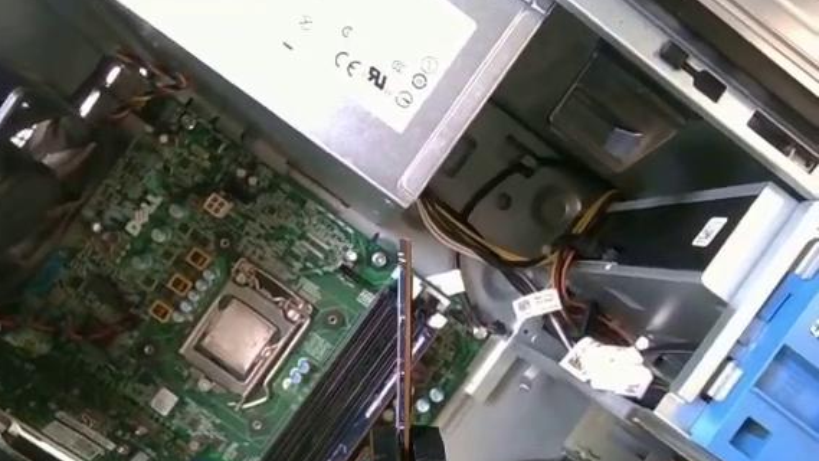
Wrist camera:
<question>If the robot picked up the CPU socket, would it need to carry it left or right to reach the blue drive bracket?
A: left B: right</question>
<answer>B</answer>
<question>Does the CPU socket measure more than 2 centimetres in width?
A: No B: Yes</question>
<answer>B</answer>
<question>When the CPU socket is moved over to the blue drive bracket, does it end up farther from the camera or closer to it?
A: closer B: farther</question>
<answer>A</answer>
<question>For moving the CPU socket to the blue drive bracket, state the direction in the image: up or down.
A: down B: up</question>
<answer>A</answer>
